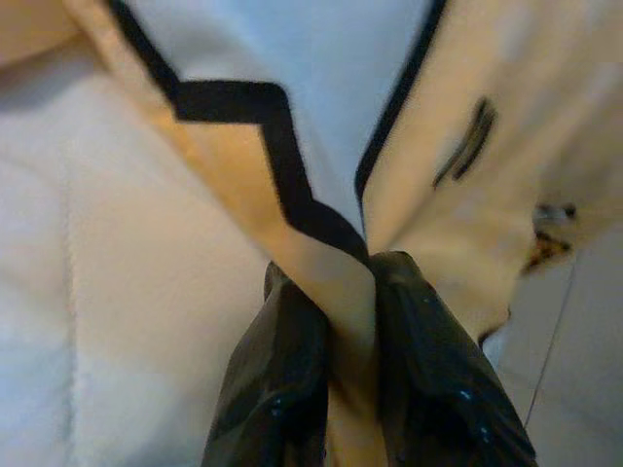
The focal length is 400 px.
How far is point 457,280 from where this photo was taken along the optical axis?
114mm

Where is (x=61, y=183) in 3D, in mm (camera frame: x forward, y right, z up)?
(83, -53, 11)

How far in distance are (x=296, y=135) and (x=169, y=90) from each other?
0.022 metres

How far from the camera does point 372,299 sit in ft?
0.228

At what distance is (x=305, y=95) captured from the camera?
0.068 m

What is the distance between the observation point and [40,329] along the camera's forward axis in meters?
0.082

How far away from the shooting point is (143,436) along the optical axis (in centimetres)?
8.5

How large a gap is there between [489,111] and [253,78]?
6.8 centimetres

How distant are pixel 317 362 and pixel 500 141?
0.286ft

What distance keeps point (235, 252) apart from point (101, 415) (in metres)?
0.044

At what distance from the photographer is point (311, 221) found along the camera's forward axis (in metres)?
0.064

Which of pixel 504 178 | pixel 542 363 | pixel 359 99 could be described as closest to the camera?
pixel 359 99

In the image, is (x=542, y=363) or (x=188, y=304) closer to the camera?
(x=188, y=304)

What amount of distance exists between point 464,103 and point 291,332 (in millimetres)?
72

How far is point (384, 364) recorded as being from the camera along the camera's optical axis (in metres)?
0.069

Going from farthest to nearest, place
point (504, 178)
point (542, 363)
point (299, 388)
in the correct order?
1. point (542, 363)
2. point (504, 178)
3. point (299, 388)

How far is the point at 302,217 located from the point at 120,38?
0.041 m

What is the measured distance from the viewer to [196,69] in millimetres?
62

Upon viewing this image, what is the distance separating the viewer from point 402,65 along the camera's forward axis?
0.086 m

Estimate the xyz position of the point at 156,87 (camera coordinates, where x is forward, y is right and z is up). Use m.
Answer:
(0.066, -0.026, 0.025)

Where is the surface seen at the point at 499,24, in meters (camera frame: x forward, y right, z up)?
(0.095, 0.045, 0.051)

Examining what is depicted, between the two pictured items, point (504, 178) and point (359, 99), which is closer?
point (359, 99)
